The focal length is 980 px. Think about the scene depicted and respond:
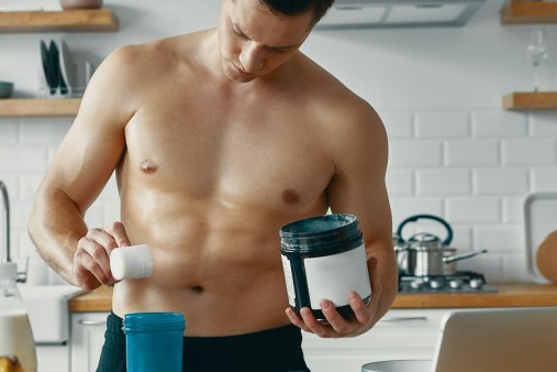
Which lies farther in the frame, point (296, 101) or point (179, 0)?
point (179, 0)

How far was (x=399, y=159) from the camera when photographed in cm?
393

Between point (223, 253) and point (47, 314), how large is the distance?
136cm

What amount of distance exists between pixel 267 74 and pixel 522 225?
83.3 inches

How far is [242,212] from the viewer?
2.01 meters

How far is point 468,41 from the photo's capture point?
3.95 m

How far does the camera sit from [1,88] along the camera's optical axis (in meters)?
3.79

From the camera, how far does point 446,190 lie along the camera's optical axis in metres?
3.92

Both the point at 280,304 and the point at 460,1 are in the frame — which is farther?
the point at 460,1

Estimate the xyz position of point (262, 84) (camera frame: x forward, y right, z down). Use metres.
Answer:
(2.09, -0.04, -0.22)

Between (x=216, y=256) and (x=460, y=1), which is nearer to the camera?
(x=216, y=256)

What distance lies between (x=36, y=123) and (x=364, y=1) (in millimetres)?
1400

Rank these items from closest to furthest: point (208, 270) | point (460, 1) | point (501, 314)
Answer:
point (501, 314), point (208, 270), point (460, 1)

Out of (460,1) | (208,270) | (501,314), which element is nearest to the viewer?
(501,314)

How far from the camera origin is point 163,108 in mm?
2052

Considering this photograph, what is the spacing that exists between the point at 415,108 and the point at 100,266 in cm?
260

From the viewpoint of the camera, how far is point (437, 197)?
12.9ft

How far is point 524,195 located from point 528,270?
295 millimetres

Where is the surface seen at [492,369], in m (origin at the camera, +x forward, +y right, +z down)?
(1.21, 0.26, 0.22)

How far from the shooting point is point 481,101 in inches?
155

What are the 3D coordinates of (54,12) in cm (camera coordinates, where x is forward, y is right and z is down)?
(372, -86, -66)

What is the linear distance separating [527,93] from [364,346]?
4.02 feet

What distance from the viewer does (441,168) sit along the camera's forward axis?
3.93 meters
